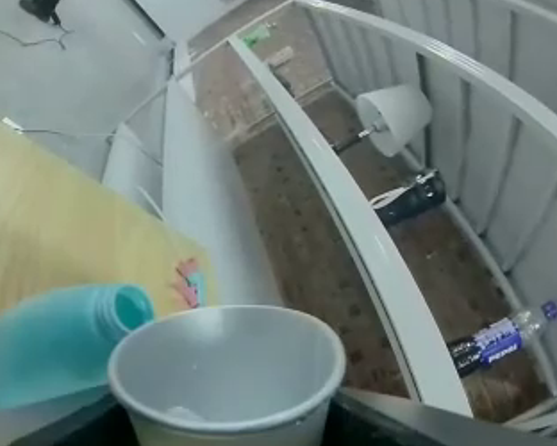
depth excess of the spot at <332, 193> over the spot at <33, 216> - 300 millimeters
measured depth of the vase at pixel <54, 339> - 86 millimeters
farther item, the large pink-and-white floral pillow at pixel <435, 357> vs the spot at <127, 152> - not in the image
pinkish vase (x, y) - not in this picture
